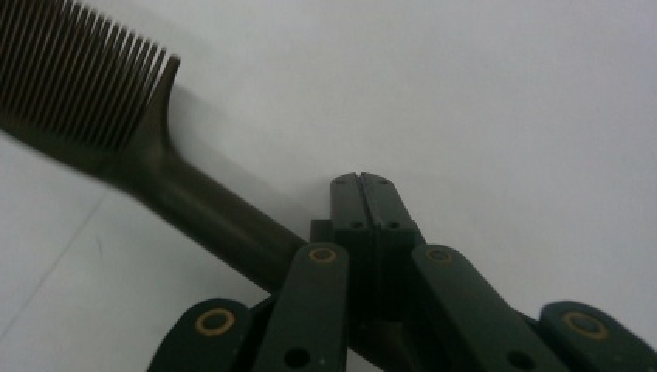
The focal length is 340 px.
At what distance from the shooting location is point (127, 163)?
0.290 ft

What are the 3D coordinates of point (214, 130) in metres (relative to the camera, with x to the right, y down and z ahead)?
(-0.038, -0.018, 0.112)

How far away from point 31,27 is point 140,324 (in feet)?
0.30

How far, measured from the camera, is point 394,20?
0.11 meters

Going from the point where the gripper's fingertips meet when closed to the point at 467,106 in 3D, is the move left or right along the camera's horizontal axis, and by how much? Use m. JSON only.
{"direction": "right", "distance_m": 0.038}

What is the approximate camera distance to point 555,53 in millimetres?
113

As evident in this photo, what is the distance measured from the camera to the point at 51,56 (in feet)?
0.29

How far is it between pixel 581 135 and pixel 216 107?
123mm

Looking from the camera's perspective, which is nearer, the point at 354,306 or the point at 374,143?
the point at 354,306

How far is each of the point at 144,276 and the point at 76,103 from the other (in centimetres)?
5.7

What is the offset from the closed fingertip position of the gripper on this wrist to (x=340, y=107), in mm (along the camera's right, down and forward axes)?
(-5, -33, 0)

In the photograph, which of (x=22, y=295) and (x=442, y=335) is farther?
(x=22, y=295)

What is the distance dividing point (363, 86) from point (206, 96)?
5.3cm

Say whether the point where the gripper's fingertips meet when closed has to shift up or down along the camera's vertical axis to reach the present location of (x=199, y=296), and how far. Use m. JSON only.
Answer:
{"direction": "down", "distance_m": 0.030}

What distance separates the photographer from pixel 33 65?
89 mm

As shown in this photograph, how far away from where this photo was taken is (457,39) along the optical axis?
113 millimetres

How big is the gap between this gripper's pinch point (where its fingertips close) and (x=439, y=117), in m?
0.04

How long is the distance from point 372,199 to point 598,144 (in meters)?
0.09

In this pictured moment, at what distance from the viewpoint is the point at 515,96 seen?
4.44 inches

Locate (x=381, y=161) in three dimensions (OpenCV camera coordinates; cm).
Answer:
(1.8, -0.8, 11.2)

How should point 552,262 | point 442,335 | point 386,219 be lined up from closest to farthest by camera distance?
point 442,335
point 386,219
point 552,262

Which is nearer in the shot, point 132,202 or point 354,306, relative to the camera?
point 354,306

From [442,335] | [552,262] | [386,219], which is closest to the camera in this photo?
[442,335]

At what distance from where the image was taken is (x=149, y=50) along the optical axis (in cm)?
9.2

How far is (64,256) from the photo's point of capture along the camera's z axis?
0.11 m

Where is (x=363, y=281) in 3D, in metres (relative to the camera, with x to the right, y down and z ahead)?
(0.008, 0.021, 0.074)

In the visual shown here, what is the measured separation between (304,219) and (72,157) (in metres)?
0.07
